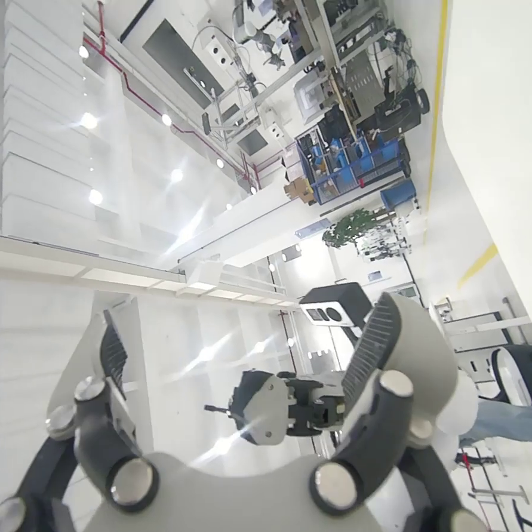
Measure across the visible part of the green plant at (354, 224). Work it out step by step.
True size ≈ 106.9 cm
Edges: (327, 245), (370, 213)
Apparent size = √((370 − 327)² + (245 − 213)²) = 54 px
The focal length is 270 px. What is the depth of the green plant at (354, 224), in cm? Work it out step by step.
Depth = focal length × true size / apparent size = 270 × 106.9 / 54 = 534.5 cm
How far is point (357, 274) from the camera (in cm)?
668.9
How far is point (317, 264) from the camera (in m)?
7.356
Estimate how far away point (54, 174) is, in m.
4.311
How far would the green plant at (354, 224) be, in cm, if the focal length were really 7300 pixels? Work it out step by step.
Depth = focal length × true size / apparent size = 7300 × 106.9 / 54 = 14451.3 cm
